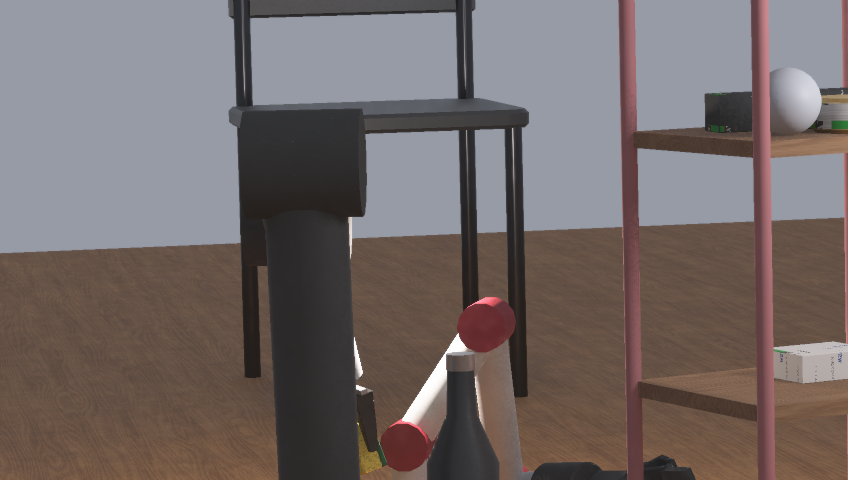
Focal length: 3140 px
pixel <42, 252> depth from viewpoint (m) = 7.6
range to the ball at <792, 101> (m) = 3.1
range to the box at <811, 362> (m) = 3.2
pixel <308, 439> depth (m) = 3.1
